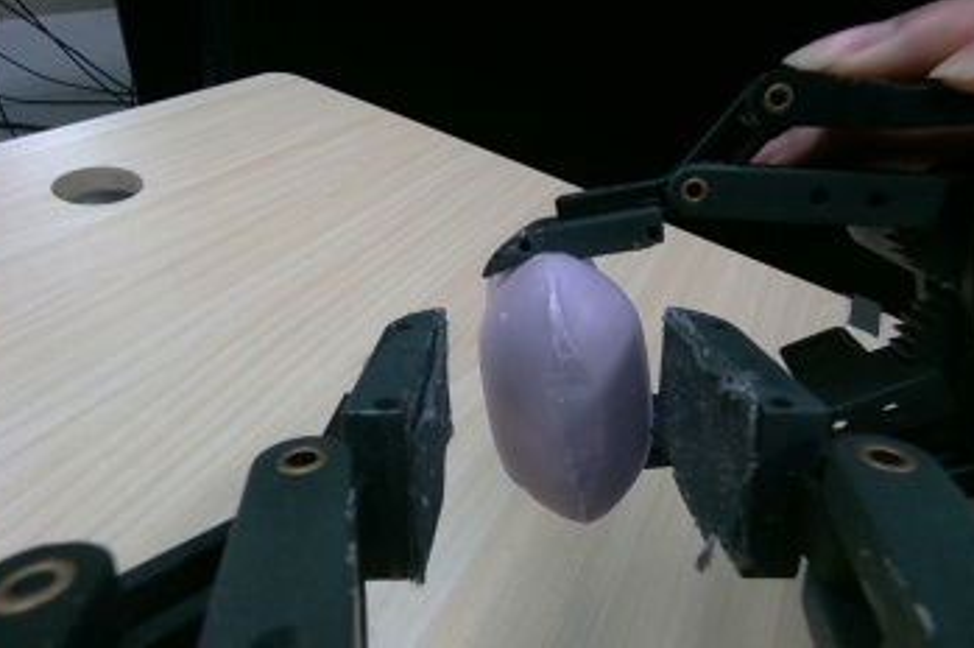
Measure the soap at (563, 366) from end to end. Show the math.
Physical span ≈ 5.0 cm
Endpoints: (548, 256), (586, 521)
Span in the image = √((586 − 548)² + (521 − 256)²) = 268 px
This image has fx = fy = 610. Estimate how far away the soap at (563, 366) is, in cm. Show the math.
Depth = focal length × physical span ÷ span in the image = 610 × 5.0 ÷ 268 = 11.4 cm
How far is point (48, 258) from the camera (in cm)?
32.5
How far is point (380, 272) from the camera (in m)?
0.37
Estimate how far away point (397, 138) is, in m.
0.53
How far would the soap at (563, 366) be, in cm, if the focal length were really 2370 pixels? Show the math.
Depth = focal length × physical span ÷ span in the image = 2370 × 5.0 ÷ 268 = 44.2 cm
